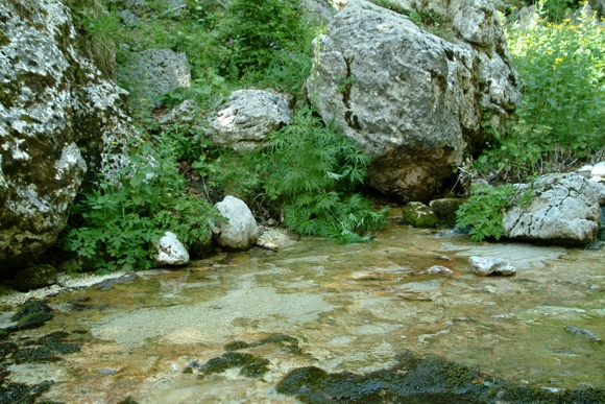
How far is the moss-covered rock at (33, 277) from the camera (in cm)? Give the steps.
Edges: (13, 282), (57, 271)
Physical size ≈ 36.8 cm
Size in pixels = √((57 - 13)² + (282 - 271)²) = 45 px
Focal length ≈ 520 px
Distance = focal length · physical size / size in pixels = 520 · 36.8 / 45 = 425.2 cm
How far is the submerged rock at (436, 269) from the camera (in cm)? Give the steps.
Edges: (419, 271), (453, 272)
Physical size ≈ 29.0 cm
Size in pixels = √((453 - 419)² + (272 - 271)²) = 34 px
Distance = focal length · physical size / size in pixels = 520 · 29.0 / 34 = 443.5 cm
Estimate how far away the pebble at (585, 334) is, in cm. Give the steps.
Edges: (565, 327), (602, 339)
Physical size ≈ 22.6 cm
Size in pixels = √((602 - 565)² + (339 - 327)²) = 39 px
Distance = focal length · physical size / size in pixels = 520 · 22.6 / 39 = 301.3 cm
